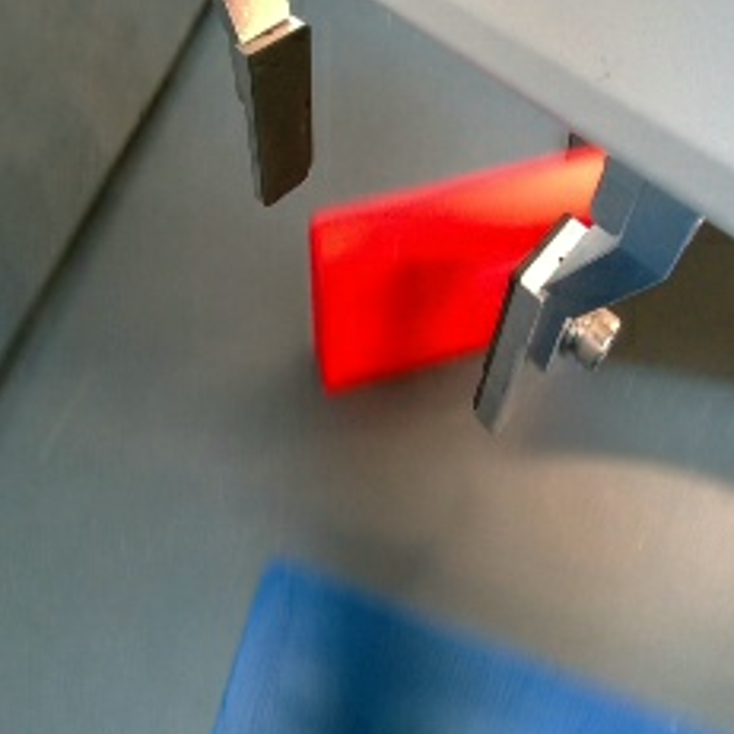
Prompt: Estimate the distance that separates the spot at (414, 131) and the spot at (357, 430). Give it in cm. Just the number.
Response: 13.5

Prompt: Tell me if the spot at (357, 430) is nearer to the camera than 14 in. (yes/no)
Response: yes

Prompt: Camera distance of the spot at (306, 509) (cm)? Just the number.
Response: 16.2

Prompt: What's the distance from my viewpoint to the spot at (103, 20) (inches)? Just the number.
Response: 9.1

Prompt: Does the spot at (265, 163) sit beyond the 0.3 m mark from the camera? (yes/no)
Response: no

